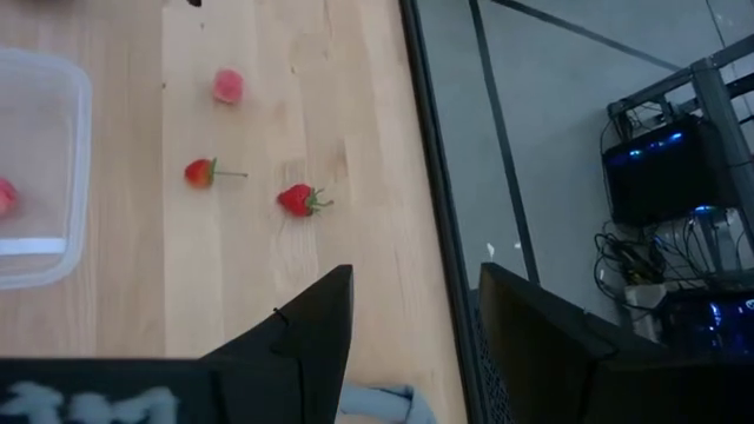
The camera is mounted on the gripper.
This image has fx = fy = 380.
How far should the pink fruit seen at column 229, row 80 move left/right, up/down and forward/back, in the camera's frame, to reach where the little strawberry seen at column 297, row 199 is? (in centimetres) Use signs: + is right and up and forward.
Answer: +7.0, -12.0, -0.3
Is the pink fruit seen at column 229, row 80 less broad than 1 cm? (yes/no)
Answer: no
